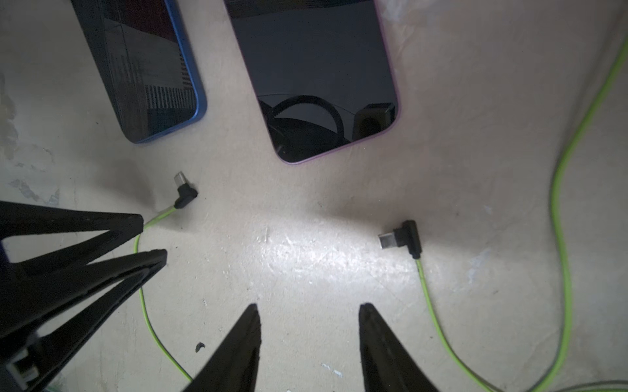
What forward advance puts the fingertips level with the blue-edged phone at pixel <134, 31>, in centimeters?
10.7 cm
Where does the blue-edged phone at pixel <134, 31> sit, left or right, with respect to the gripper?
Left
